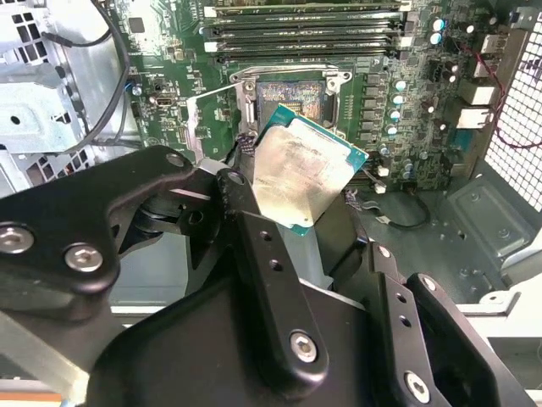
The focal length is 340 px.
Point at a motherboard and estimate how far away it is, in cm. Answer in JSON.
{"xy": [383, 72], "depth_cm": 27.8}
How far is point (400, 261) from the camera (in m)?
0.28
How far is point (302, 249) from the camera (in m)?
0.29
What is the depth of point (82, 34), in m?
0.28
